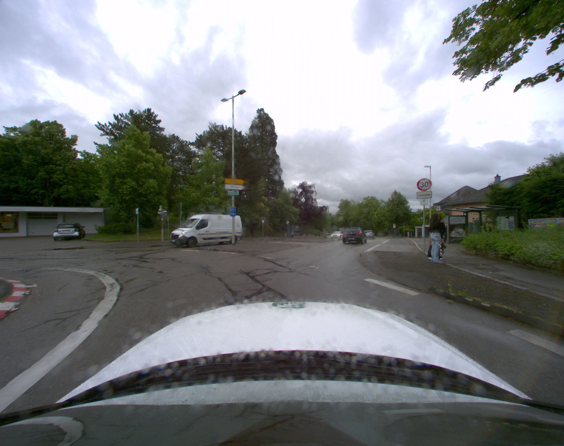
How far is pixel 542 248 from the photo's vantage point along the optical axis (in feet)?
18.3

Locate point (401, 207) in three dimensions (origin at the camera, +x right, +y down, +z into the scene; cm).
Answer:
(2736, -348, 4781)

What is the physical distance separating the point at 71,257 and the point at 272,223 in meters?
28.5

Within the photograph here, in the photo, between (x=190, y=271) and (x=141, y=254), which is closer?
(x=190, y=271)

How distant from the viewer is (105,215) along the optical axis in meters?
27.2

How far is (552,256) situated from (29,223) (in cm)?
3866

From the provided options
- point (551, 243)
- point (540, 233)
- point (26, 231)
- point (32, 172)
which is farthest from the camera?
point (32, 172)

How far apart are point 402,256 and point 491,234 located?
3548mm

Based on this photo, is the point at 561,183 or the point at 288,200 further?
the point at 288,200

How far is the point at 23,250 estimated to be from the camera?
14.3 meters

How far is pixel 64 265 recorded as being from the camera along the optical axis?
8.62 m

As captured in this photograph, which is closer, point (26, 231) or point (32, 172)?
point (26, 231)

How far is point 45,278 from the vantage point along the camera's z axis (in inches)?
245

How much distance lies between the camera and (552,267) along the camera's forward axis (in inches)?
209

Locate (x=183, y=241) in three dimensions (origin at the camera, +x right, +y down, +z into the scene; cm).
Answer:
(-673, 124, 1458)

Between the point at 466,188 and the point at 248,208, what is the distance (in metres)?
53.1

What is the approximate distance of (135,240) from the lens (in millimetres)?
19830

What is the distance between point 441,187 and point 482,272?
4.91 meters

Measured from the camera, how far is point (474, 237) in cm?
929

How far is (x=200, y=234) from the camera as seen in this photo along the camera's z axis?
1536cm

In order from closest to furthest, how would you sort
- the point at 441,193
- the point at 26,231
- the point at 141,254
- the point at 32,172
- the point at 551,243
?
the point at 551,243, the point at 441,193, the point at 141,254, the point at 26,231, the point at 32,172

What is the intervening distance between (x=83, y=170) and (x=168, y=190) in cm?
2449

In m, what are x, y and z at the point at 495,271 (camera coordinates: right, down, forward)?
(5.96, 1.32, 5.78)
